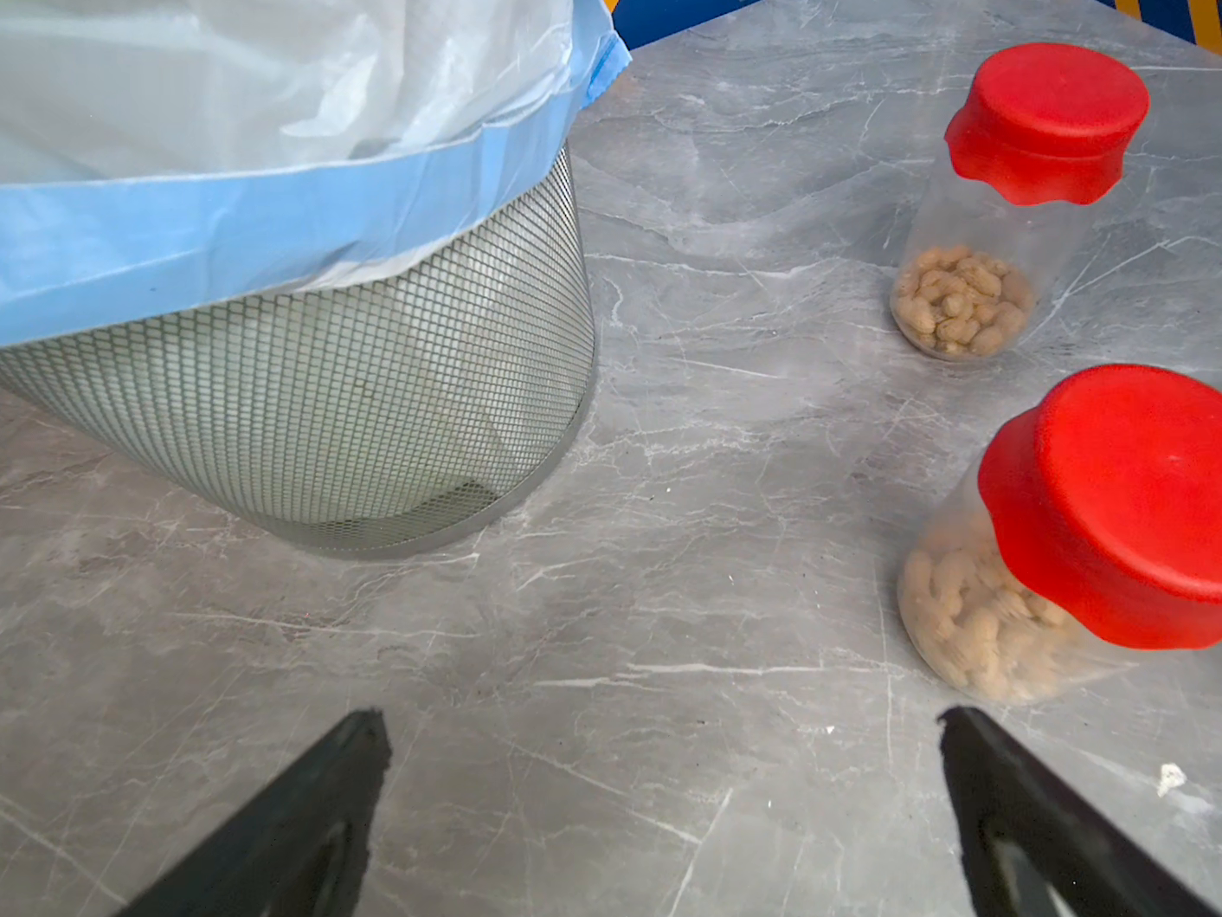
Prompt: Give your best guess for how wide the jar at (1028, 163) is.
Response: I'd estimate 72 mm.

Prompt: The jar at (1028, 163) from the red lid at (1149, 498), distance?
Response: 147 mm or so.

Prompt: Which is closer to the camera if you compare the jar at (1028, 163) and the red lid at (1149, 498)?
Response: The red lid, by the look of it.

